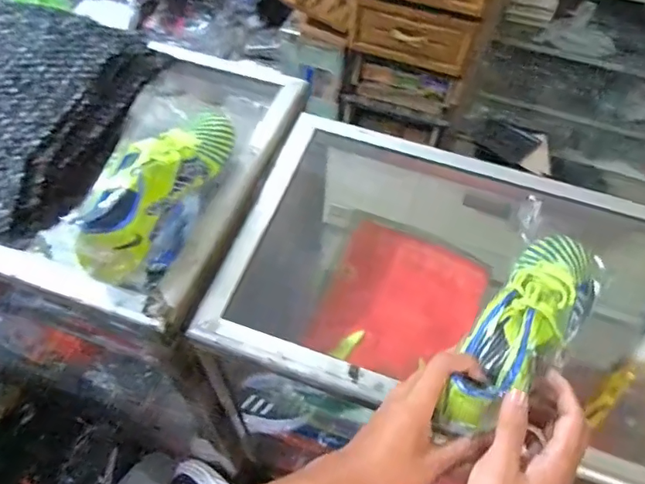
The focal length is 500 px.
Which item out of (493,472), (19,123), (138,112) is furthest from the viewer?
(138,112)

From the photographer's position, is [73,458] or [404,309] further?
[73,458]

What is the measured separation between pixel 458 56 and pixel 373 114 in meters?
0.441

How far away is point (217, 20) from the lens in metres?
2.107

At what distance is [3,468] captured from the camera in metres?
1.184

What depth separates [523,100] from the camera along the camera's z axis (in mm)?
1824

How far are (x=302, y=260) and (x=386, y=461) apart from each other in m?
0.519

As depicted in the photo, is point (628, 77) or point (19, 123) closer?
point (19, 123)

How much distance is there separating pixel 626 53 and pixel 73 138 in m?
1.732

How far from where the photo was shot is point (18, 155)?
57.3 cm

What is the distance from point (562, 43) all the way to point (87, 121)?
1.598 m

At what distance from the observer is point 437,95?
180.0 cm

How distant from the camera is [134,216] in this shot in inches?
19.79

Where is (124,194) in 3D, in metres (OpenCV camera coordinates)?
(-0.197, -0.047, 0.496)

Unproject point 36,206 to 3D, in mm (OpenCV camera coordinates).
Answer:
(-336, -42, 584)

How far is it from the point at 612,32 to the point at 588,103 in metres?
0.262

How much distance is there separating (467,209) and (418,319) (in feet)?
3.881

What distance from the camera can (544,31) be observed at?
64.52 inches

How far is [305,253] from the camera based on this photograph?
0.900 metres

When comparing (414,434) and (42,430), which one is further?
(42,430)

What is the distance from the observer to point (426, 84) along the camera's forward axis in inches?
69.97

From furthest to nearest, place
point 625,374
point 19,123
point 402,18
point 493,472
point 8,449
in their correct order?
point 402,18 → point 8,449 → point 19,123 → point 625,374 → point 493,472

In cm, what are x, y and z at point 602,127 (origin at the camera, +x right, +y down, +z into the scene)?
(108.8, -44.4, 193.3)
